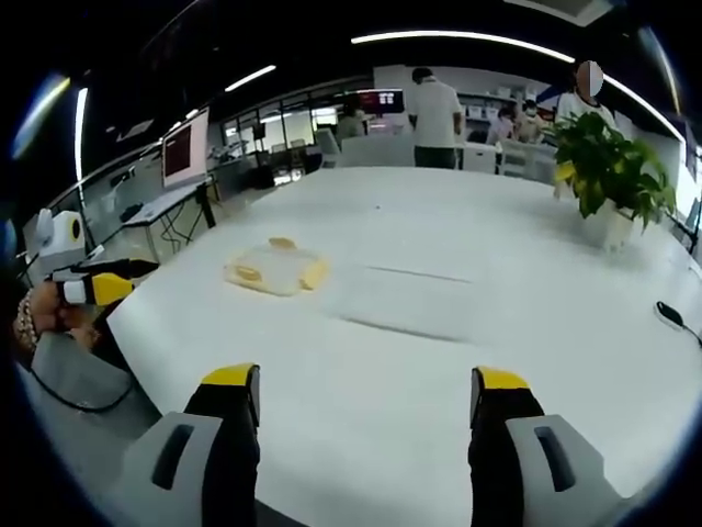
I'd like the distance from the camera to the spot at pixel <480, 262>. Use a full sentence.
The spot at pixel <480, 262> lies at roughly 13.5 in from the camera.
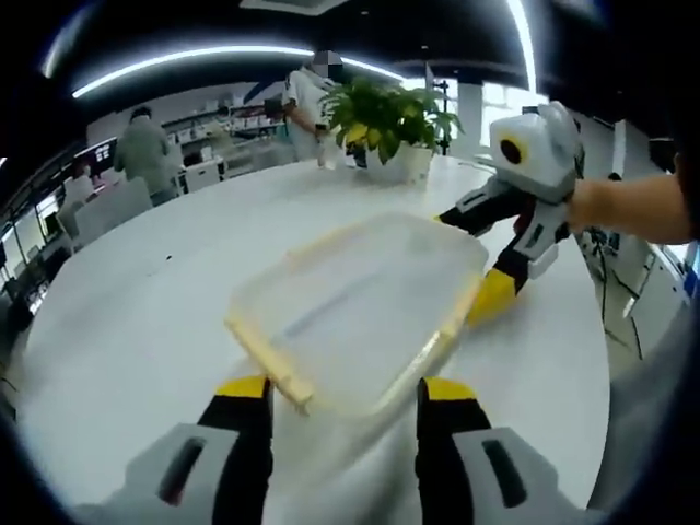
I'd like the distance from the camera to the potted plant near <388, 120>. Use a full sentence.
The potted plant near <388, 120> lies at roughly 18.6 in from the camera.
